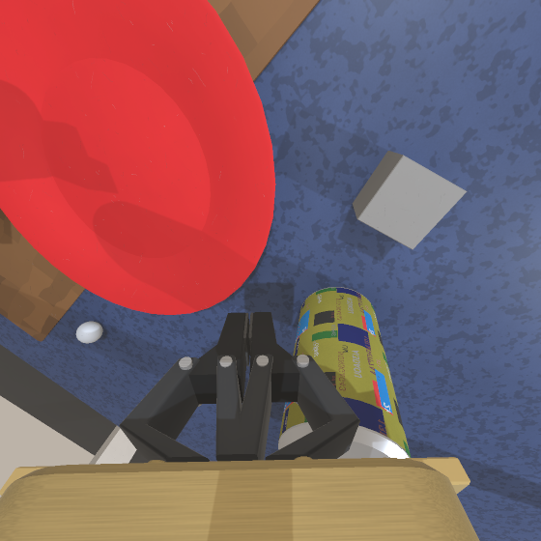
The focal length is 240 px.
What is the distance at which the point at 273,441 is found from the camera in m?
0.362

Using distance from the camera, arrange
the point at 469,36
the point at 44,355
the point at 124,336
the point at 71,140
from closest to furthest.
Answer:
the point at 469,36
the point at 71,140
the point at 124,336
the point at 44,355

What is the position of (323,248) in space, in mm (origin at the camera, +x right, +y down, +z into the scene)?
(43, -18, 195)

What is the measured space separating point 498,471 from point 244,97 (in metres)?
0.466

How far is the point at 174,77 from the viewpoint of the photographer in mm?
150

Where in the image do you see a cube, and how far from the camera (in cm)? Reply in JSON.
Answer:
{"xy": [405, 199], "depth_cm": 13.1}

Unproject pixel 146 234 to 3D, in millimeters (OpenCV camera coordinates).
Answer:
(-112, -33, 218)

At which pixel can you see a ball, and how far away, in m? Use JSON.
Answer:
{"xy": [89, 332], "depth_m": 0.290}

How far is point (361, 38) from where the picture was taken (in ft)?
0.430

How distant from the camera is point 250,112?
0.459ft

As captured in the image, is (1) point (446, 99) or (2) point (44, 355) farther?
(2) point (44, 355)

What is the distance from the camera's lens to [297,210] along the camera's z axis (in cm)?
18.4

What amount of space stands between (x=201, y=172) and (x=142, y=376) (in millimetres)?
315

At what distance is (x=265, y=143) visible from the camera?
0.145m

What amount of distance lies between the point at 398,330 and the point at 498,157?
0.474 feet

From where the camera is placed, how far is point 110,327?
1.016 feet

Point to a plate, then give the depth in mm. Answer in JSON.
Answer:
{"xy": [134, 149], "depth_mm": 182}

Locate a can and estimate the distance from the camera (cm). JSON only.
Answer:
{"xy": [353, 371], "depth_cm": 13.2}

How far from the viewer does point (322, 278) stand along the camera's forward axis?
20.9 cm

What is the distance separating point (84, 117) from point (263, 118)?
0.465 feet

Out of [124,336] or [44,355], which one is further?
[44,355]
